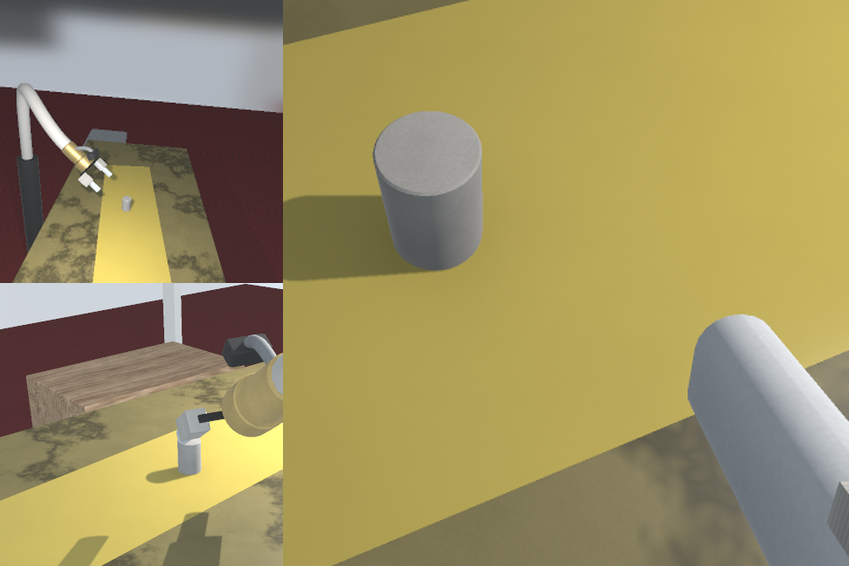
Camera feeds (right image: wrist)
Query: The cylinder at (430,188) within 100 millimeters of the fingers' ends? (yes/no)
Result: Yes
